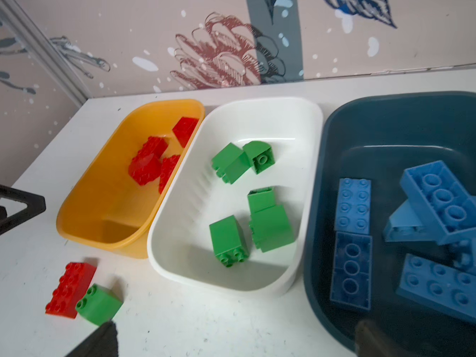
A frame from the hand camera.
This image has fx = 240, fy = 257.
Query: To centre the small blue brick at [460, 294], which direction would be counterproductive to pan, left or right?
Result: left
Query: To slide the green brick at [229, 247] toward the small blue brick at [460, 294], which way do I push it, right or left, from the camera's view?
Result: right
